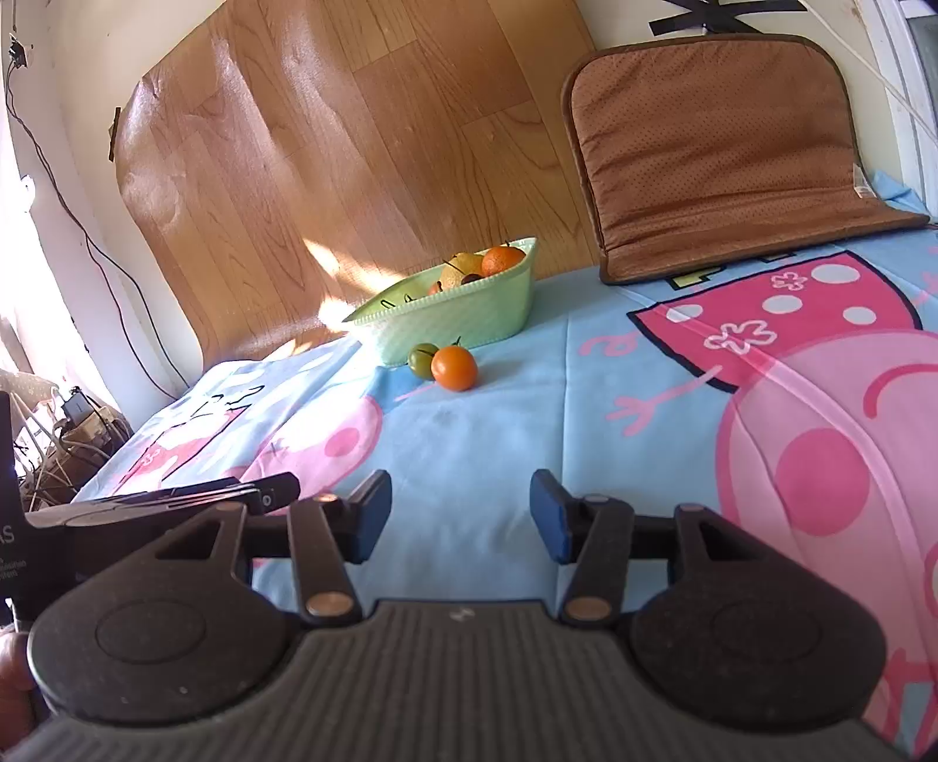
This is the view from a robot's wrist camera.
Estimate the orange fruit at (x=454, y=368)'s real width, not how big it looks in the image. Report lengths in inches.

1.2 inches wide.

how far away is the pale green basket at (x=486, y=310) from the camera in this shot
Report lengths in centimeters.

33.4 centimeters, roughly.

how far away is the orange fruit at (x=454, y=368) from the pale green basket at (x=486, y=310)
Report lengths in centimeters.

7.2 centimeters or so.

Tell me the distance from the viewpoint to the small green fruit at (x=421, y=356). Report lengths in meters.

Roughly 0.323 meters from the viewpoint.

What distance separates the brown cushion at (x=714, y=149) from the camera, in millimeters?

Around 377 millimeters.

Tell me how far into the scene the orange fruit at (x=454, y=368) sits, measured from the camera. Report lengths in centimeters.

Approximately 28.4 centimeters.

